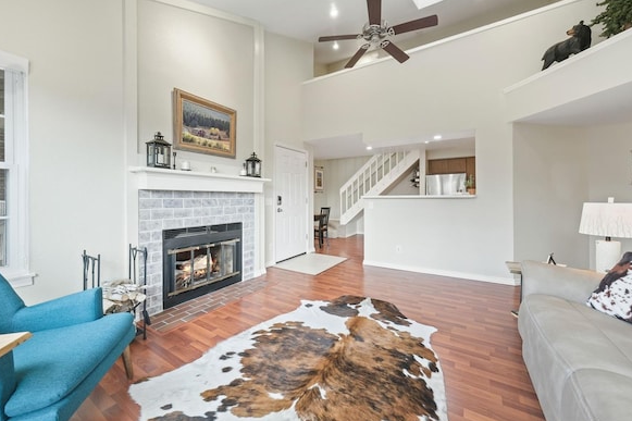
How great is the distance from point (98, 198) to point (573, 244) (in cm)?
593

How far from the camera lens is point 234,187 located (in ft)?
11.8

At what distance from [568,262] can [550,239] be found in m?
0.52

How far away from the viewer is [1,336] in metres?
0.99

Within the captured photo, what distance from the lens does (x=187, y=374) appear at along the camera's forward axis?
177cm

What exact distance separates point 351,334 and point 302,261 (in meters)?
2.71

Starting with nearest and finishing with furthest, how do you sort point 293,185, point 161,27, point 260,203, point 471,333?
point 471,333
point 161,27
point 260,203
point 293,185

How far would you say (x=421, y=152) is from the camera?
245 inches

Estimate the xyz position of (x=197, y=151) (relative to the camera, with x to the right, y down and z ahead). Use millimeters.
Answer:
(-1533, -760, 3368)

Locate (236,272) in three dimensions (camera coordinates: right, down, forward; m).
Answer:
(-1.15, 0.90, 3.74)

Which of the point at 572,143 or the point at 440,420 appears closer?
the point at 440,420

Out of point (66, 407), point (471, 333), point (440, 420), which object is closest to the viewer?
point (66, 407)

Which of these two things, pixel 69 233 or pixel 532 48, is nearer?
pixel 69 233

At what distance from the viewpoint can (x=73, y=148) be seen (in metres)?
2.35

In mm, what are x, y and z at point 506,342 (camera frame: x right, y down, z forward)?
(1601, 1106, 2112)

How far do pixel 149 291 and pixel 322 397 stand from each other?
7.25ft

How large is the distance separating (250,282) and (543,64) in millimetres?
4823

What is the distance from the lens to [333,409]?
4.70 ft

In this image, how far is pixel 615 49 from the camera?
220 centimetres

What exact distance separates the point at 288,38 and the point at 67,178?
4.28 m

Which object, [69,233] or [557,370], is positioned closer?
[557,370]

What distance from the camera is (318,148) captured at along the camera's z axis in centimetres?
601

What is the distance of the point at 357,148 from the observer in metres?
6.06
